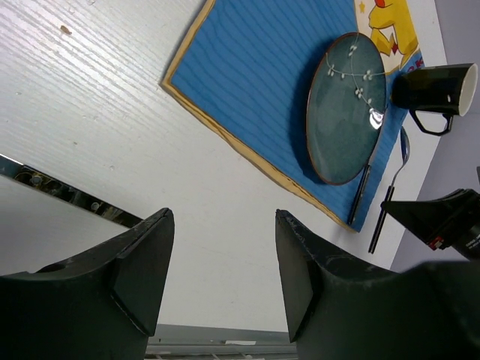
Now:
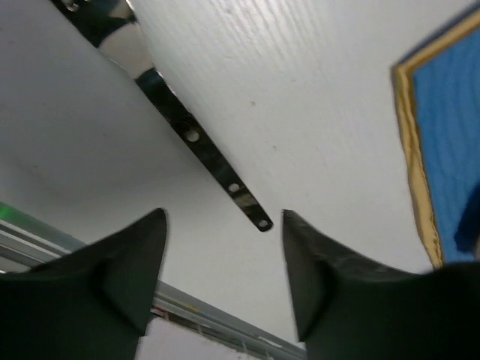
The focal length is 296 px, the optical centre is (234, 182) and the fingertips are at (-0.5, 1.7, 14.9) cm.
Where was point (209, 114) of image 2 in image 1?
[46, 162]
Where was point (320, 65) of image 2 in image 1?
[108, 101]
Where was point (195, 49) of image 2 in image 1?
[8, 124]
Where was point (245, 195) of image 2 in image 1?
[109, 208]
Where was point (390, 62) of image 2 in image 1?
[157, 81]
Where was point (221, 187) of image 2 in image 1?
[85, 210]
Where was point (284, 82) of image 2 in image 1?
[89, 121]
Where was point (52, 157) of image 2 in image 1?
out of view
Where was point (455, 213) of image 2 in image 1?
[288, 157]
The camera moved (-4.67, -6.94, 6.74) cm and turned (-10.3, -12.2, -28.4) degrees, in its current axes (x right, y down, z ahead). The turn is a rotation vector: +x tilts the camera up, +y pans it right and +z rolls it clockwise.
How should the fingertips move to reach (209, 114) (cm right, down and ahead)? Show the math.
Match in image 1: (46, 162)
Lens distortion: small
With the camera's turn undone = (46, 162) rotated by (10.3, 12.2, 28.4) degrees = (158, 44)
Disparity in y = 44 − 114 = -70 px
Pixels from centre = 44 − 182 = -138 px
Depth = (focal length × move down − pixels from centre × move ahead) ÷ disparity = (296 × (-6.94) − (-138) × 6.74) ÷ (-70) = (-2054.24 − (-930.12)) ÷ (-70) = -1124.12 ÷ (-70) = 16.1 cm
Right of the camera = (x − centre x) × depth ÷ focal length = (209 − 234) × 16.1 ÷ 296 = -1.4 cm
Down from the camera = (y − centre y) × depth ÷ focal length = (114 − 182) × 16.1 ÷ 296 = -3.7 cm
Offset = (right, down, depth) − fingertips = (-1.4, -3.7, 16.1) − (-0.5, 1.7, 14.9) = (-0.9, -5.4, 1.2) cm
Between the fingers? no
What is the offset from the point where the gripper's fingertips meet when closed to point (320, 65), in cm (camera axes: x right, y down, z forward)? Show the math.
Match in image 1: (108, 101)
Lens distortion: small
With the camera's turn undone = (108, 101) rotated by (10.3, 12.2, 28.4) degrees = (235, 10)
Disparity in x = 235 − 320 = -85 px
Pixels from centre = 235 − 234 = 1 px
Depth = (focal length × move right − pixels from centre × move ahead) ÷ disparity = (296 × (-4.67) − 1 × 6.74) ÷ (-85) = (-1382.32 − 6.74) ÷ (-85) = -1389.06 ÷ (-85) = 16.3 cm
Right of the camera = (x − centre x) × depth ÷ focal length = (320 − 234) × 16.3 ÷ 296 = 4.7 cm
Down from the camera = (y − centre y) × depth ÷ focal length = (65 − 182) × 16.3 ÷ 296 = -6.4 cm
Offset = (right, down, depth) − fingertips = (4.7, -6.4, 16.3) − (-0.5, 1.7, 14.9) = (5.2, -8.1, 1.4) cm
Between the fingers? no
